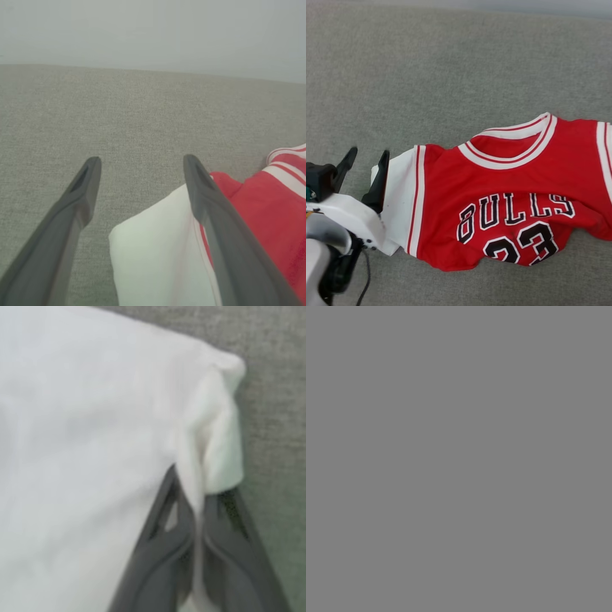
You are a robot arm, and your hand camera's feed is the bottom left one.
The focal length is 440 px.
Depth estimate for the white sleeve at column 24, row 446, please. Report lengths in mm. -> about 106 millimetres
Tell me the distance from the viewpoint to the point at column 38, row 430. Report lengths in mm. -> about 105 millimetres
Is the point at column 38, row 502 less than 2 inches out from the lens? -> no
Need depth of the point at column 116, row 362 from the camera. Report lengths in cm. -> about 10.1 centimetres
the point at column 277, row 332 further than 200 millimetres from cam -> no
